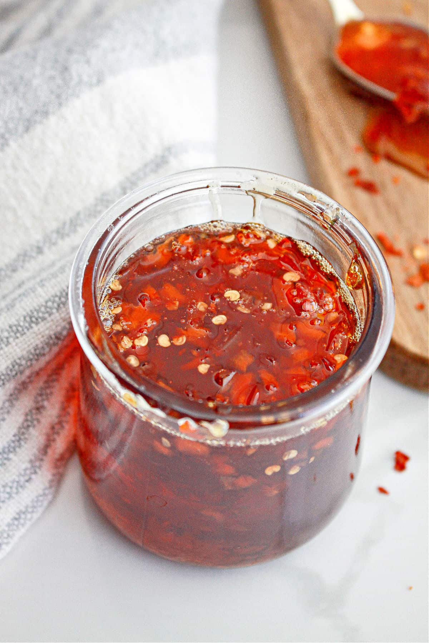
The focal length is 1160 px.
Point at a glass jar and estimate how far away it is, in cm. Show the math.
Location: (227, 447)
Edge pixels: (208, 563), (243, 171)
Size in the image = √((243 − 208)² + (563 − 171)²) = 394 px
Real size ≈ 9.3 cm
Depth = focal length × real size ÷ size in the image = 1160 × 9.3 ÷ 394 = 27.4 cm
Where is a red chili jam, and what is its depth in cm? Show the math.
Location: (216, 363)
Edge pixels: (203, 564), (239, 227)
Size in the image = √((239 − 203)² + (564 − 227)²) = 339 px
Real size ≈ 8.1 cm
Depth = focal length × real size ÷ size in the image = 1160 × 8.1 ÷ 339 = 27.7 cm
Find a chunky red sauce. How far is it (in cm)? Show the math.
Location: (231, 315)
Edge pixels: (103, 303), (356, 327)
Size in the image = √((356 − 103)² + (327 − 303)²) = 254 px
Real size ≈ 6.2 cm
Depth = focal length × real size ÷ size in the image = 1160 × 6.2 ÷ 254 = 28.3 cm
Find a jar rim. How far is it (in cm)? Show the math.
Location: (267, 411)
Edge pixels: (92, 229), (380, 360)
Size in the image = √((380 − 92)² + (360 − 229)²) = 316 px
Real size ≈ 7.3 cm
Depth = focal length × real size ÷ size in the image = 1160 × 7.3 ÷ 316 = 26.8 cm
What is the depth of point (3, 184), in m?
0.315
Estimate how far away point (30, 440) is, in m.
0.305
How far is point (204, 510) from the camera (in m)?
0.270
